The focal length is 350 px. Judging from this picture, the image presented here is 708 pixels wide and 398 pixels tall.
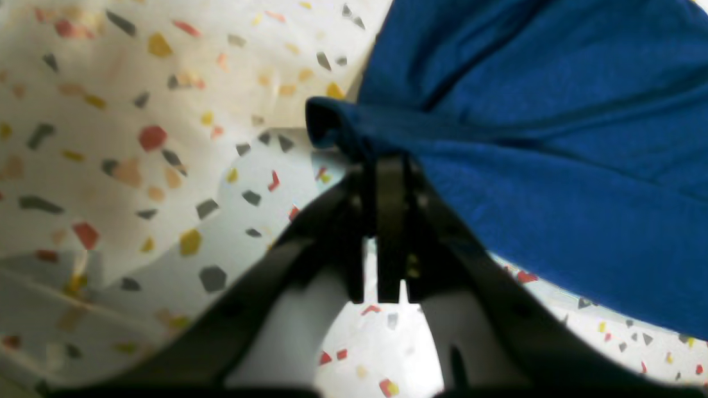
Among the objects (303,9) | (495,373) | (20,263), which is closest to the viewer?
(495,373)

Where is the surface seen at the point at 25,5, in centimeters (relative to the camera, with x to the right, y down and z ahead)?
(-16.9, -10.0, 18.9)

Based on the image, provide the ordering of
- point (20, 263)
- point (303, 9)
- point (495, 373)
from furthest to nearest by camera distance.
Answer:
point (303, 9)
point (20, 263)
point (495, 373)

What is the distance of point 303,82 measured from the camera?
21.8cm

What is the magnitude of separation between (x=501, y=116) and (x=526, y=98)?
2.7cm

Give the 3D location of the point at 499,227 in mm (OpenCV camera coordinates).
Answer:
(94, 19, 217)

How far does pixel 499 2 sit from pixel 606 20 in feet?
0.31

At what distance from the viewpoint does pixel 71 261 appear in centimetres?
18.9

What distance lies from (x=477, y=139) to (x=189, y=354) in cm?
19.4

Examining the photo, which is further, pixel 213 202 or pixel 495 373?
pixel 213 202

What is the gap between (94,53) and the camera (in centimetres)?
19.8

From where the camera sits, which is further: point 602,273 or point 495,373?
point 602,273

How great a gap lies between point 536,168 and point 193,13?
23.0cm

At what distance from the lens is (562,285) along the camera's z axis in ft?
0.75

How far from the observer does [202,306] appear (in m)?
0.20

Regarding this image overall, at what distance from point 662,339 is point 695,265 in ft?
0.21

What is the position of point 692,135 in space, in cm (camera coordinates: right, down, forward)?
(26.8, -5.0, 25.2)

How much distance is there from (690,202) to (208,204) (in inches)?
13.45

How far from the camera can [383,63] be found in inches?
8.77

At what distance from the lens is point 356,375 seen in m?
0.21

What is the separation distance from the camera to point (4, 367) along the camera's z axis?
0.582ft

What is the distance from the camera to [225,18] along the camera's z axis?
0.21 meters
